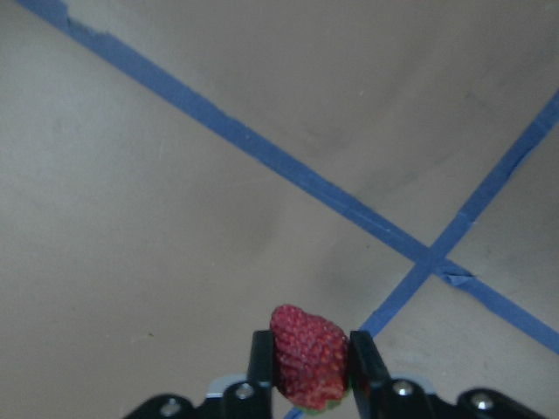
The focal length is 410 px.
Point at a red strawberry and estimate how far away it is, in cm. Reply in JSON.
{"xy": [311, 345], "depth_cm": 13.9}
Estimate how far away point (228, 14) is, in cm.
15.8
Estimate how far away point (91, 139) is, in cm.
17.2
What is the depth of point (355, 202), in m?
0.186
